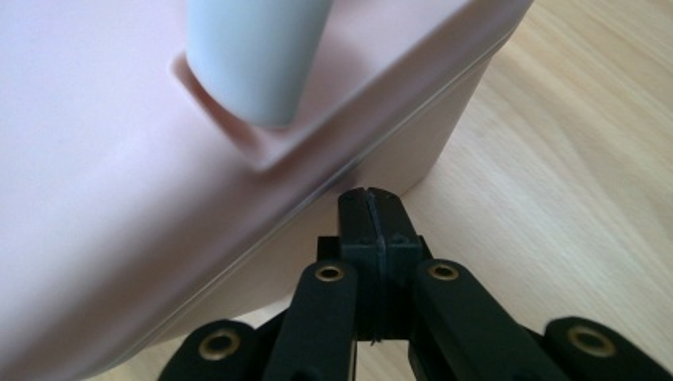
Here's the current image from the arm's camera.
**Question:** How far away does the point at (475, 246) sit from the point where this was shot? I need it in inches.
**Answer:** 7.3

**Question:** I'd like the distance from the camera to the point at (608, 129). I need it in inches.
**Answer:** 7.5

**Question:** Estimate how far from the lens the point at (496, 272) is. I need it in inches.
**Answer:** 7.2

